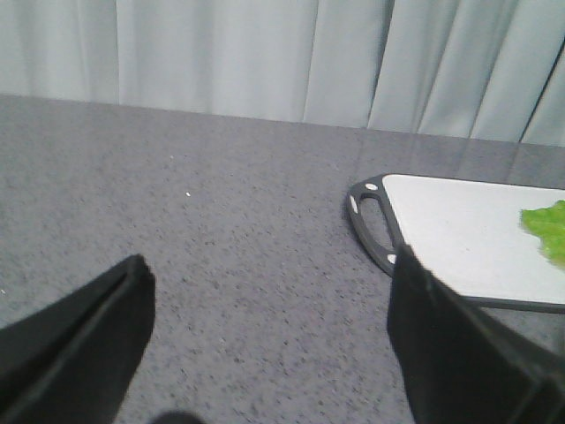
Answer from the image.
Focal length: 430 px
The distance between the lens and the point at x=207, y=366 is 0.315 m.
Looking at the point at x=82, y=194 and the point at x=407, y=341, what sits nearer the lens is the point at x=407, y=341.
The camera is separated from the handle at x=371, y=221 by 0.503 m.
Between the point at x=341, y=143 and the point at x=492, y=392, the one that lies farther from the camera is the point at x=341, y=143.
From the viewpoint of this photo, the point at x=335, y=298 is 0.389 m away.
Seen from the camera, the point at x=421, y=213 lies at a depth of 0.519 m.
